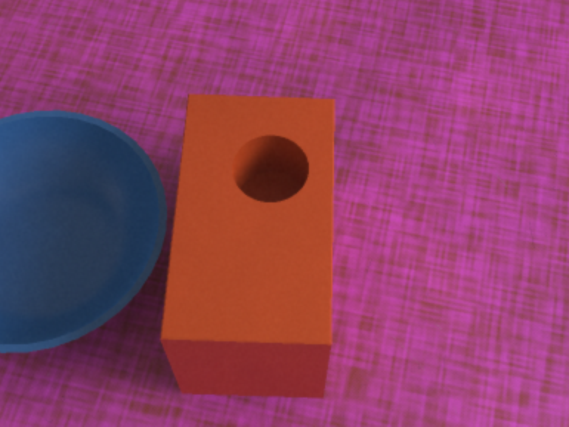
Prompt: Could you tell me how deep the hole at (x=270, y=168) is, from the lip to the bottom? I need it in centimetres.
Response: 2.7

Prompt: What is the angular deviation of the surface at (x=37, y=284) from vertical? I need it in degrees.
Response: 90

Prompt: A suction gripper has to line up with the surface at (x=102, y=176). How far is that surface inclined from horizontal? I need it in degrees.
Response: 44

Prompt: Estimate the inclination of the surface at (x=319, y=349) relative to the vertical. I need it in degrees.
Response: 2

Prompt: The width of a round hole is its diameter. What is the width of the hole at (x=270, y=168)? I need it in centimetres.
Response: 2.7

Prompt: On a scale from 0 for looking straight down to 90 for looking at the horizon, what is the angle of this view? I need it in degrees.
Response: 26

